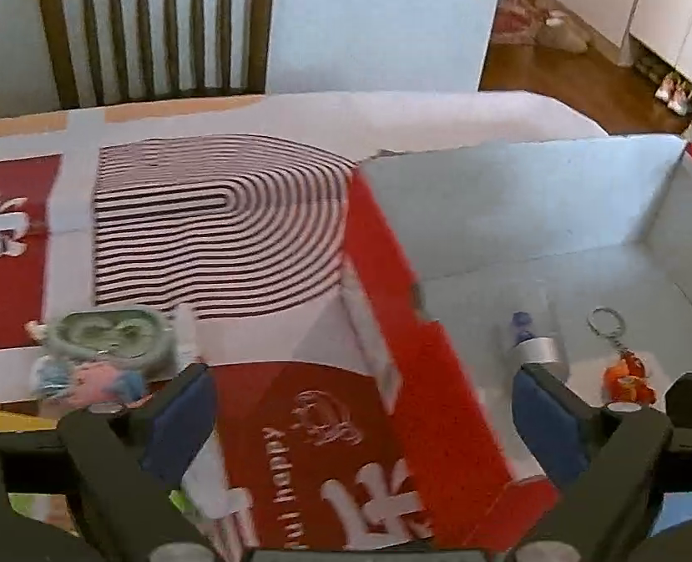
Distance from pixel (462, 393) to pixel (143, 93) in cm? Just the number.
110.2
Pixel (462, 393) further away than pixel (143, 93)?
Nope
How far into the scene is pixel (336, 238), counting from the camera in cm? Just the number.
46.2
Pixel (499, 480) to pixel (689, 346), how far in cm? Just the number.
27.4
